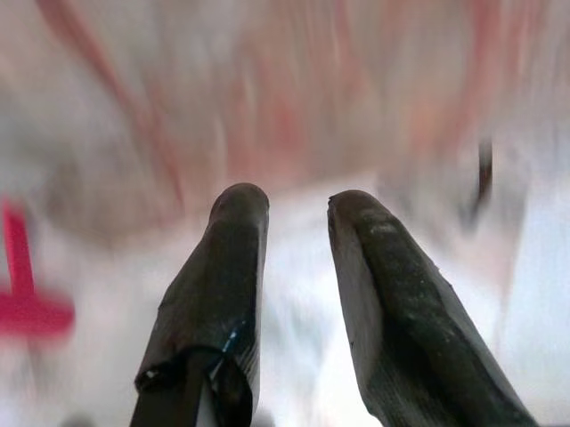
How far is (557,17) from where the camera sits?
0.991 feet

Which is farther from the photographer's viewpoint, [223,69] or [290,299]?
[290,299]

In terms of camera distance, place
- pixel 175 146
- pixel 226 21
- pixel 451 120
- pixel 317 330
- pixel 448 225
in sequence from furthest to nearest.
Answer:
pixel 448 225, pixel 317 330, pixel 451 120, pixel 175 146, pixel 226 21

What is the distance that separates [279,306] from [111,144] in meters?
0.488

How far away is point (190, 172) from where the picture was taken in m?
0.349

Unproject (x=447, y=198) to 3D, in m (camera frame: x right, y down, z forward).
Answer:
(0.376, -0.023, 0.810)

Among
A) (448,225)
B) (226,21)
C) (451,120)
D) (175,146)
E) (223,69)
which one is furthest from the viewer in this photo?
(448,225)

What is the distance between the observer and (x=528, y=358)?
680 millimetres

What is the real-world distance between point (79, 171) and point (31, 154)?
0.038 m

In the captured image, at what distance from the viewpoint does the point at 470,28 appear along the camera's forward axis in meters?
0.282

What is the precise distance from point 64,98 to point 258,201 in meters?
0.211

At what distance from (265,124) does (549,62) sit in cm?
29.7

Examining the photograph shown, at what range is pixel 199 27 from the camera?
21.7 cm

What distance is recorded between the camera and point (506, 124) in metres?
0.454

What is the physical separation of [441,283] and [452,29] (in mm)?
285

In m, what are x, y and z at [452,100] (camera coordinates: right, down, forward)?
(0.178, -0.112, 0.371)

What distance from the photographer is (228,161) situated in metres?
0.352

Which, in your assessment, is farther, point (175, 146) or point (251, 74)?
point (175, 146)

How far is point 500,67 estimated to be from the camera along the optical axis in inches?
13.45

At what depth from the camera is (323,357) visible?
656mm

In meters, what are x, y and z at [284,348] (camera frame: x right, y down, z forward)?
(0.006, 0.256, 0.661)

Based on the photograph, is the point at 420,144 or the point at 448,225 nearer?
the point at 420,144

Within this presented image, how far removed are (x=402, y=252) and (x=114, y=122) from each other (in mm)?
257
